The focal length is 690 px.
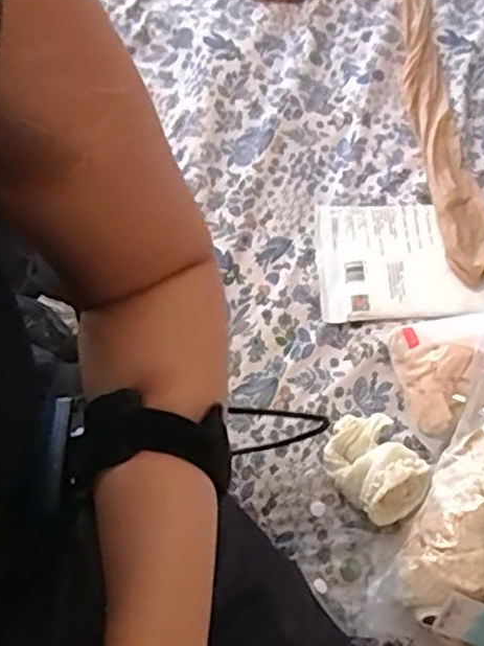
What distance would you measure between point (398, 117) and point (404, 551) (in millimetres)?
486

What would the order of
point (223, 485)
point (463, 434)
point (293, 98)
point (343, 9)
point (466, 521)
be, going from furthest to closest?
point (343, 9), point (293, 98), point (463, 434), point (466, 521), point (223, 485)

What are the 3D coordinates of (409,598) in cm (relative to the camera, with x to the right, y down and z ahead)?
(12.0, 19.9, 48.0)

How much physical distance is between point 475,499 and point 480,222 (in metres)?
0.303

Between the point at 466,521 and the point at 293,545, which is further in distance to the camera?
the point at 293,545

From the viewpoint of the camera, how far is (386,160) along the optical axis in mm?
736

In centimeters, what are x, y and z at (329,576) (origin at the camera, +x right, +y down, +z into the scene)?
(7.1, 20.4, 54.4)

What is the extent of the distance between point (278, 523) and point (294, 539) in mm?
19

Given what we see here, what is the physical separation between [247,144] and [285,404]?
0.303m

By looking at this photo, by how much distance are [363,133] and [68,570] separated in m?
0.541

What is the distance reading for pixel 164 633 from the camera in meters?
0.259

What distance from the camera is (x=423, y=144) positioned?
73.7 centimetres

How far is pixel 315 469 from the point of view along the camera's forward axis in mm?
582

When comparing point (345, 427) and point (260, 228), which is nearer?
point (345, 427)

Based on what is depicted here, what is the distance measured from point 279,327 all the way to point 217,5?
1.503 ft

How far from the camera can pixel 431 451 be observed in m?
0.568

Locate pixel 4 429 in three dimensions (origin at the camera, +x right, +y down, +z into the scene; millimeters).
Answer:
(-147, 67, 447)

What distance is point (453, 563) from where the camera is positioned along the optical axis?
0.477 metres

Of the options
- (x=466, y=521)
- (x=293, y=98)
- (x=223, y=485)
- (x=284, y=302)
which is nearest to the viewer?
(x=223, y=485)

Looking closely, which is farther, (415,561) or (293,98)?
(293,98)

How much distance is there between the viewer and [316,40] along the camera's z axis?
0.850m

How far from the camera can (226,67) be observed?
81.0 cm

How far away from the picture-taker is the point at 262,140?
0.757 meters
